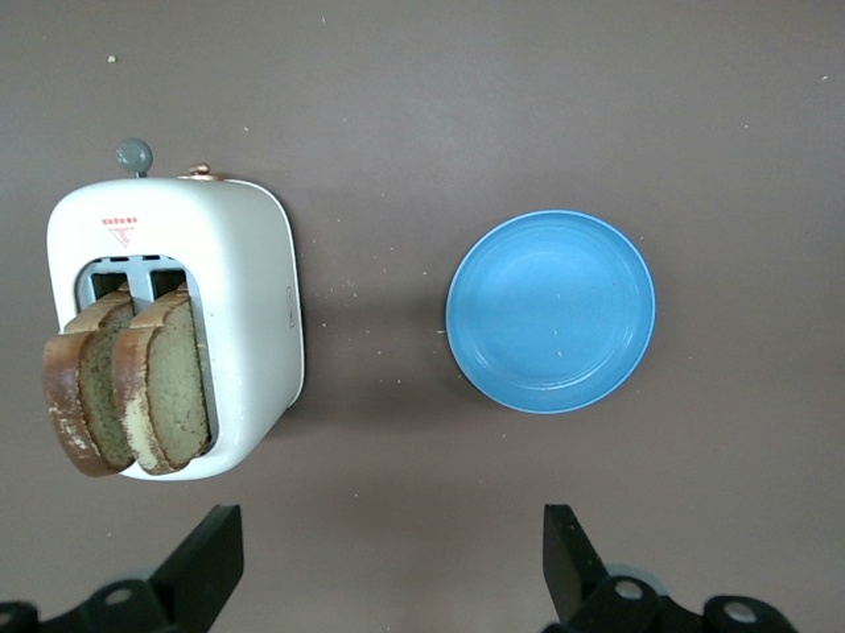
Operator: Camera view: the white toaster near <209, 231> left or right of the gripper? Tell me briefly.
Robot: Looks like left.
Operator: alignment move for the bread slice near <77, 355> (inches)? A rough figure will do. Answer in a sentence.
Robot: The offset is 8 inches to the left and 1 inch up.
Operator: How far forward of the tool tip is the bread slice near <77, 355>, along the tool axis (inches)? A rough figure will do. Tell me briefly.
Robot: Still 5 inches.
